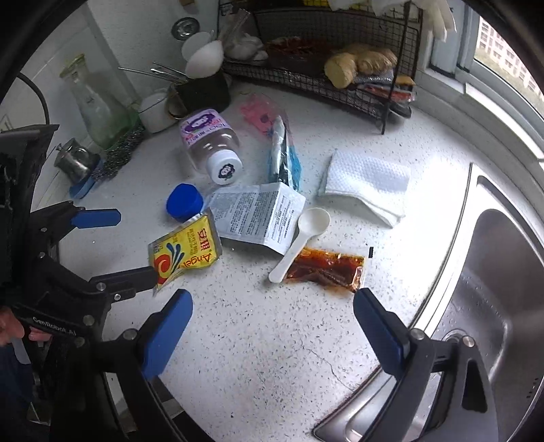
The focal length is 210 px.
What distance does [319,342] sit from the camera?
0.512 feet

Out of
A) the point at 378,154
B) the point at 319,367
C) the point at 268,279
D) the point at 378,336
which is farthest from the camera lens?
the point at 378,154

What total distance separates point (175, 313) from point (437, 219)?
0.857 ft

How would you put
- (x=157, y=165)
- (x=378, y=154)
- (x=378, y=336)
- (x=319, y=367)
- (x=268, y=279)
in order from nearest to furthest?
(x=378, y=336) → (x=319, y=367) → (x=268, y=279) → (x=378, y=154) → (x=157, y=165)

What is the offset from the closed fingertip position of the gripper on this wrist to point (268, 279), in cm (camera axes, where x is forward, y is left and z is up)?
(5.7, 0.7, -0.6)

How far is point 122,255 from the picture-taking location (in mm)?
221

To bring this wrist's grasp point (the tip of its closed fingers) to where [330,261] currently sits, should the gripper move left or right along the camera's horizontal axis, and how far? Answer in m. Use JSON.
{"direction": "right", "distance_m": 0.049}

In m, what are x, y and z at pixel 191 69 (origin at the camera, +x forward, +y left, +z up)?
(0.209, 0.120, 0.235)

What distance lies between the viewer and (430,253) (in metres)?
0.17

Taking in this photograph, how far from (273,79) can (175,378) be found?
18.04 inches

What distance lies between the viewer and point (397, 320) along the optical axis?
0.07m

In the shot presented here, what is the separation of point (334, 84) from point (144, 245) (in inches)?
12.99

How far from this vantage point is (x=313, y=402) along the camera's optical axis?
0.13m

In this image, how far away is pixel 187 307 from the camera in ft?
0.33

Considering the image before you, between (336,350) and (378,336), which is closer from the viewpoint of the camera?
(378,336)

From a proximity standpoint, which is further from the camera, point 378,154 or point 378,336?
point 378,154

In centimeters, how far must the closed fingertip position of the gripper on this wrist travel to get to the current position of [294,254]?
6.7

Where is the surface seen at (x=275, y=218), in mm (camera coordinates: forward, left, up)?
(190, -1, 14)

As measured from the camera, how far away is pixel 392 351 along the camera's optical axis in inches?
2.51

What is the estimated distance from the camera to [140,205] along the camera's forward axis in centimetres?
25.2

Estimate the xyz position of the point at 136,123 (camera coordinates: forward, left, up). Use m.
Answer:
(0.322, 0.294, 0.233)

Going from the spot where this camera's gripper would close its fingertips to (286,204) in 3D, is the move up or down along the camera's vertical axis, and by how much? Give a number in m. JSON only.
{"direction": "up", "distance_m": 0.065}

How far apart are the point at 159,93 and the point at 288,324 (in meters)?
0.44

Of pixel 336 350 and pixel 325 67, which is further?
pixel 325 67

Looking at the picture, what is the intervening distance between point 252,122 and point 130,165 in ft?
0.80

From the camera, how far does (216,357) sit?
0.16m

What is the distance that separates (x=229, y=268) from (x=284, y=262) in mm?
53
